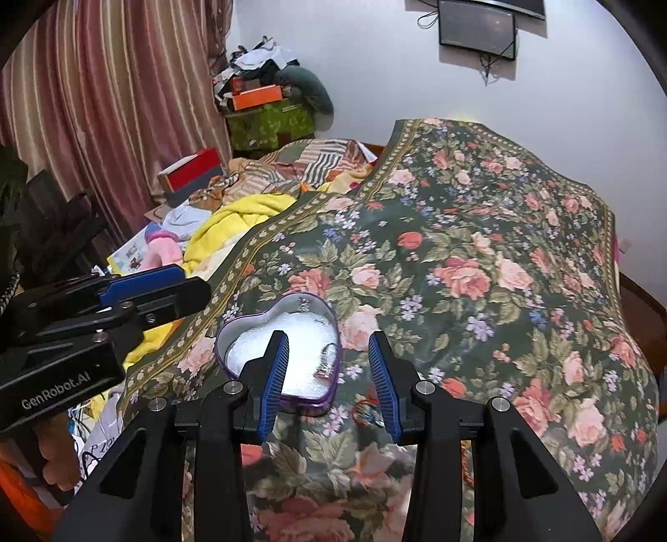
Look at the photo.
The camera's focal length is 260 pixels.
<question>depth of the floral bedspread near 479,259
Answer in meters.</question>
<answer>roughly 0.258 meters</answer>
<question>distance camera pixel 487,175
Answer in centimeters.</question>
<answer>roughly 53.0 centimeters</answer>
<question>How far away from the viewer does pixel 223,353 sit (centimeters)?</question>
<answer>roughly 18.7 centimeters</answer>
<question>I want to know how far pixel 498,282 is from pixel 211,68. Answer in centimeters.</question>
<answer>roughly 217.6 centimeters</answer>
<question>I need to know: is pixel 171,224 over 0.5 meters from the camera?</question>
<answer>yep</answer>
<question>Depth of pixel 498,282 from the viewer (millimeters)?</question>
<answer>roughly 237 millimeters</answer>
